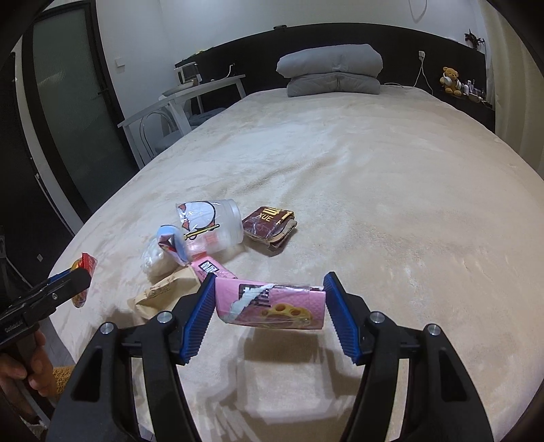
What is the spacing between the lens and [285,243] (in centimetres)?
25.2

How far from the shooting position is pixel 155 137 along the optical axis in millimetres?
1346

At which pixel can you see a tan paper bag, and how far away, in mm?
[163, 294], 183 mm

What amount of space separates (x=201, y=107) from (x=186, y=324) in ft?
7.249

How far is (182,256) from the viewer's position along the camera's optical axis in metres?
0.208

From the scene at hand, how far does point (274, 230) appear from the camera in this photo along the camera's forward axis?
247 millimetres

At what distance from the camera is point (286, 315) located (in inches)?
4.04

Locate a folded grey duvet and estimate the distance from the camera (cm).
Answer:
[331,69], 97.7 cm

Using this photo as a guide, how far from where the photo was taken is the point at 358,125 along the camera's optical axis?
20.05 inches

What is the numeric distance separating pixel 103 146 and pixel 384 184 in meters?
1.627

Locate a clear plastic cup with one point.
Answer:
(213, 223)

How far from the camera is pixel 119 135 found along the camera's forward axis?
45.15 inches

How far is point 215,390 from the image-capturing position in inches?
5.70

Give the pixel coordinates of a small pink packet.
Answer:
(211, 268)

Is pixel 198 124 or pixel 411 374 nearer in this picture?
pixel 411 374

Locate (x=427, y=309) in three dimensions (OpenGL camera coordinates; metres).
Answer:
(0.150, -0.079, -0.144)

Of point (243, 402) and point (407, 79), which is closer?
point (243, 402)

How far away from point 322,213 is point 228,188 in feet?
0.561

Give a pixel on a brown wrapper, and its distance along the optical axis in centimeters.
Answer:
(270, 225), 25.2 centimeters

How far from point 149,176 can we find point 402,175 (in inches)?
25.61

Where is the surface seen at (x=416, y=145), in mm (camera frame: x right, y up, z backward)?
(343, 187, -370)

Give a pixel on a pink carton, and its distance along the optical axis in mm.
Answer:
(275, 302), 101 mm

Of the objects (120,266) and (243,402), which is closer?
(243,402)
